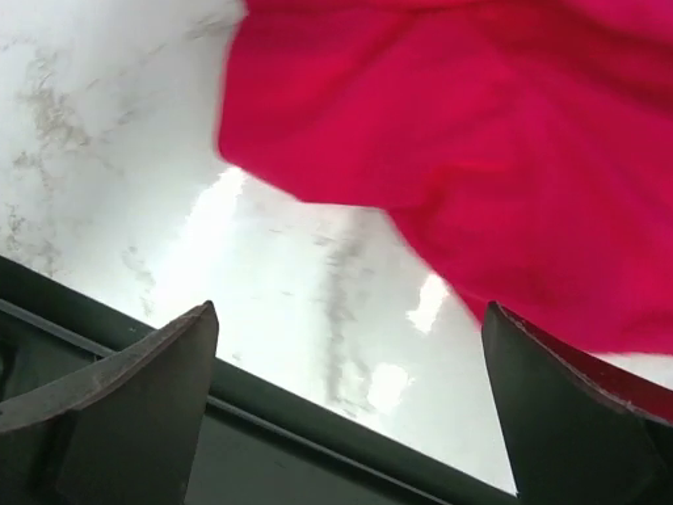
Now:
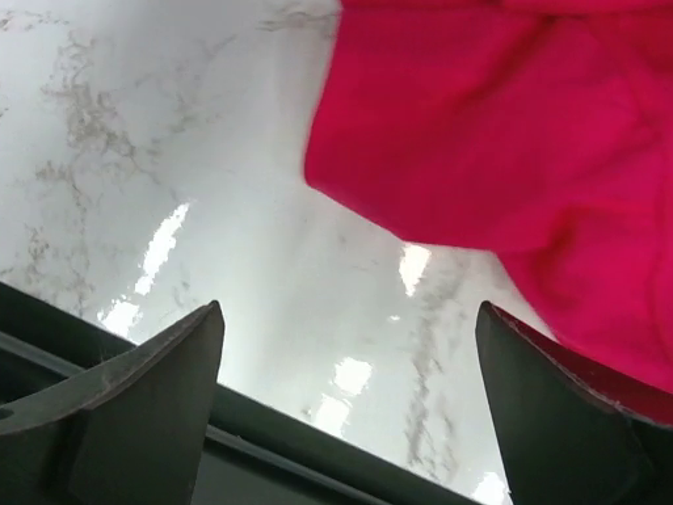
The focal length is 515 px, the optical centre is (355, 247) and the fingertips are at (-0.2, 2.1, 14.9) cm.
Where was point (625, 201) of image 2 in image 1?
[488, 161]
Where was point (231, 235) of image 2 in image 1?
[167, 206]
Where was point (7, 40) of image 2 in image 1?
out of view
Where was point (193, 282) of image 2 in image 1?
[139, 246]
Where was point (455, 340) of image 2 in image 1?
[365, 292]
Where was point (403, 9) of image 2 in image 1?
[293, 12]
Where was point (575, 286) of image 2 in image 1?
[454, 238]
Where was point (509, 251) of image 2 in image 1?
[394, 207]
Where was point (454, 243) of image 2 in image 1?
[346, 202]
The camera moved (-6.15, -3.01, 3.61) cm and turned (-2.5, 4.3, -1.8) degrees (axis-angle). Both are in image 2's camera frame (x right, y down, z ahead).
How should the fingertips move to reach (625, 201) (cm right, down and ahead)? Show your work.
Match in image 1: (488, 161)
Lens distortion: small
Without the rotation = (488, 161) rotated by (2.5, -4.3, 1.8) degrees = (451, 143)
Parallax in x = 451 - 625 = -174 px
Pixels from centre = 451 - 355 = 96 px
Depth = (focal length * move right - pixels from centre * move ahead) / parallax = (515 * (-6.15) - 96 * 3.61) / (-174) = (-3167.25 - 346.56) / (-174) = -3513.81 / (-174) = 20.2 cm
Right of the camera = (x - centre x) * depth / focal length = (625 - 355) * 20.2 / 515 = 10.6 cm
Down from the camera = (y - centre y) * depth / focal length = (201 - 247) * 20.2 / 515 = -1.8 cm
From the fingertips = (right, down, depth) - fingertips = (10.6, -1.8, 20.2) - (-0.2, 2.1, 14.9) = (10.8, -3.9, 5.3) cm
Would the fingertips close on that exact spot? no
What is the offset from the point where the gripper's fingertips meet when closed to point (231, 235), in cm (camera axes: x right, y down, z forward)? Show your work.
Match in image 1: (167, 206)
Lens distortion: small
Without the rotation = (167, 206) rotated by (2.5, -4.3, 1.8) degrees = (123, 175)
Parallax in x = 123 - 231 = -108 px
Pixels from centre = 123 - 355 = -232 px
Depth = (focal length * move right - pixels from centre * move ahead) / parallax = (515 * (-6.15) - (-232) * 3.61) / (-108) = (-3167.25 - (-837.52)) / (-108) = -2329.73 / (-108) = 21.6 cm
Right of the camera = (x - centre x) * depth / focal length = (231 - 355) * 21.6 / 515 = -5.2 cm
Down from the camera = (y - centre y) * depth / focal length = (235 - 247) * 21.6 / 515 = -0.5 cm
From the fingertips = (right, down, depth) - fingertips = (-5.2, -0.5, 21.6) - (-0.2, 2.1, 14.9) = (-5.0, -2.6, 6.7) cm
Would the fingertips close on that exact spot? no
